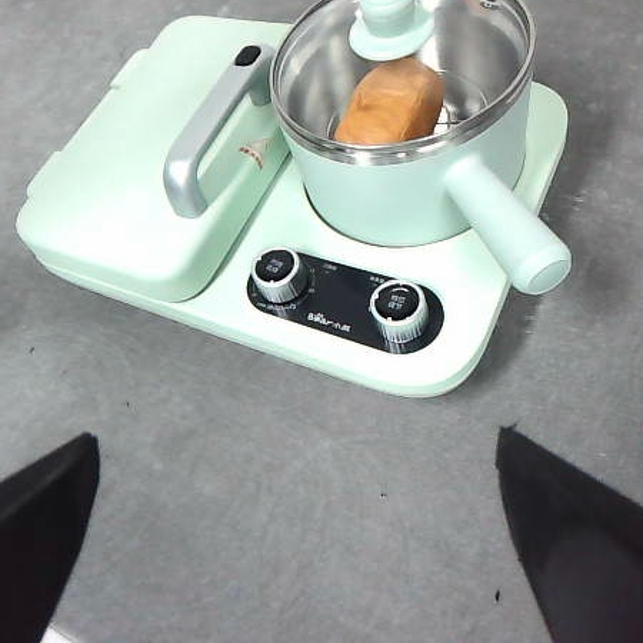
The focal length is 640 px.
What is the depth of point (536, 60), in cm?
55.3
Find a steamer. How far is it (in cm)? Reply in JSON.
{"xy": [399, 186], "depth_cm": 36.8}
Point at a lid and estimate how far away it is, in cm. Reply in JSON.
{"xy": [399, 30], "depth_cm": 35.3}
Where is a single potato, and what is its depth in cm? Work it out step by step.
Position in the image: (390, 102)
Edges: (355, 89), (434, 125)
Apparent span = √((434 − 355)² + (125 − 89)²) = 87 px
Real span ≈ 5.2 cm
Depth = focal length × real span ÷ apparent span = 640 × 5.2 ÷ 87 = 38.3 cm
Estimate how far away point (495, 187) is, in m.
0.349
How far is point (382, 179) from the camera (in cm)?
36.5
